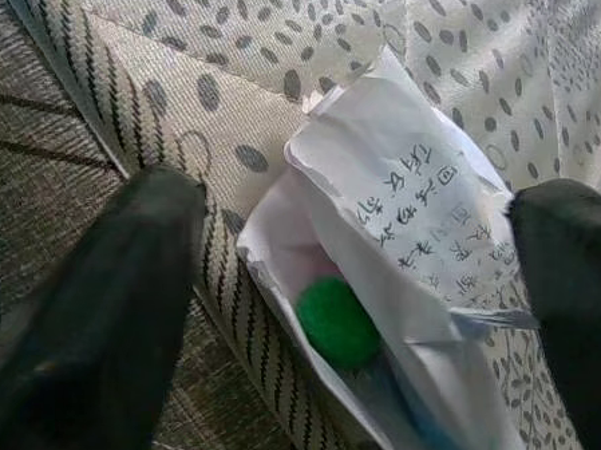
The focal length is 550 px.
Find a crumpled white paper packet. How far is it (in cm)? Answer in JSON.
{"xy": [399, 256], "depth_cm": 10.3}
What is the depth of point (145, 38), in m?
0.108
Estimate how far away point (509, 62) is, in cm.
19.2
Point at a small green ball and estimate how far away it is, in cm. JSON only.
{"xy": [336, 320], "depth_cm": 10.2}
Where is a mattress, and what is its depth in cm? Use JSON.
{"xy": [525, 2], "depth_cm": 21.4}
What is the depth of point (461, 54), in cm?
17.2
